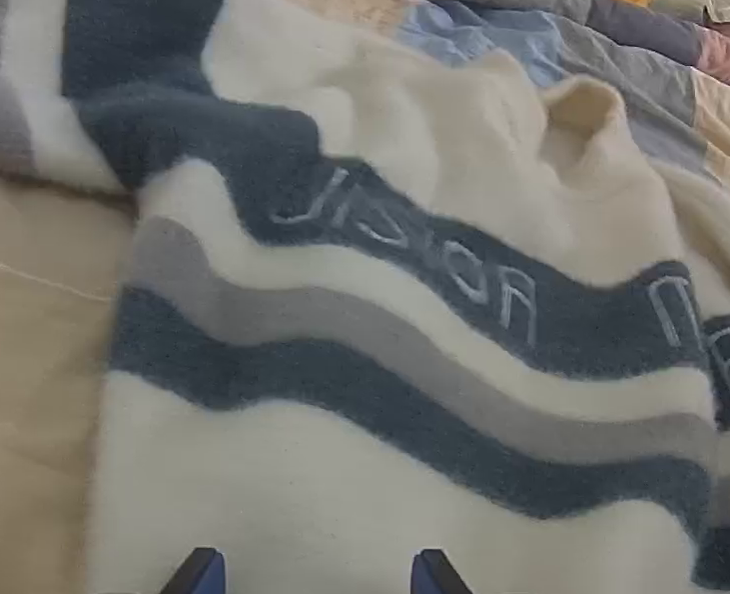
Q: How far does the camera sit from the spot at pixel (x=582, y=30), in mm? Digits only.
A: 709
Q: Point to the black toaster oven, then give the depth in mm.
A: Black toaster oven not found
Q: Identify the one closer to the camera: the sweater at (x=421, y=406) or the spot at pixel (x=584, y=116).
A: sweater at (x=421, y=406)
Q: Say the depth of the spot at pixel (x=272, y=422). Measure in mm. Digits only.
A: 209
